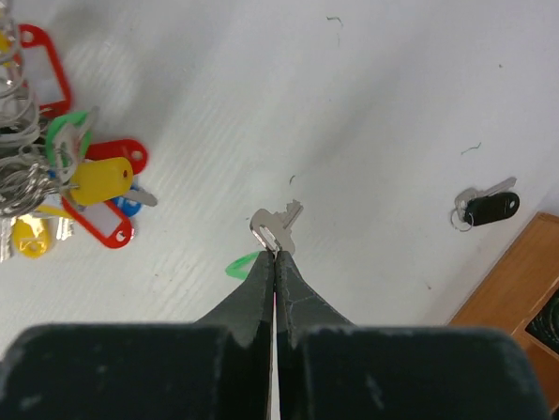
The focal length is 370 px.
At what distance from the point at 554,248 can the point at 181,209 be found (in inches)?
10.48

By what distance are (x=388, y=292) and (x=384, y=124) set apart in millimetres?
128

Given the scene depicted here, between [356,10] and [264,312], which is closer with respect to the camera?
[264,312]

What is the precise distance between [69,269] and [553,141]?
14.11 inches

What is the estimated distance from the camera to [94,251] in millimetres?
232

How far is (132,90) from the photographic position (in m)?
0.21

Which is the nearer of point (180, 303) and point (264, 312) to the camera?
point (264, 312)

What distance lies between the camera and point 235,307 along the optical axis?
0.09 meters

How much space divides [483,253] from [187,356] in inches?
12.32

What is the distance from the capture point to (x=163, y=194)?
0.23 meters

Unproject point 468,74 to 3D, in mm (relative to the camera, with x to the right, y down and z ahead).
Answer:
(130, -93, 251)

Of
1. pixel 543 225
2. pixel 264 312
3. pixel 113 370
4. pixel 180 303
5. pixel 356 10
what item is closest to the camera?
pixel 113 370

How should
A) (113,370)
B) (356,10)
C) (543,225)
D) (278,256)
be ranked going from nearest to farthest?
(113,370) → (278,256) → (356,10) → (543,225)

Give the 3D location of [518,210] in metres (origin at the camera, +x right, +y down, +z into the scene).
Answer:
(0.188, 0.000, 0.285)

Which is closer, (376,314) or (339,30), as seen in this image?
(339,30)

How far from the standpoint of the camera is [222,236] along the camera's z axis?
0.25m

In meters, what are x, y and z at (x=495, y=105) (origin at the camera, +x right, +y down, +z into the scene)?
(0.155, -0.075, 0.261)

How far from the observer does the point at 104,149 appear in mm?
215

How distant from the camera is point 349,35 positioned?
229 millimetres

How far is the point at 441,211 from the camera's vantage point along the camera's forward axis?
274 millimetres

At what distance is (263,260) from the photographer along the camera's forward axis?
0.13 m

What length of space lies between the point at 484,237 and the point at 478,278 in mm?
36

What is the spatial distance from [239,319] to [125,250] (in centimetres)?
18.2
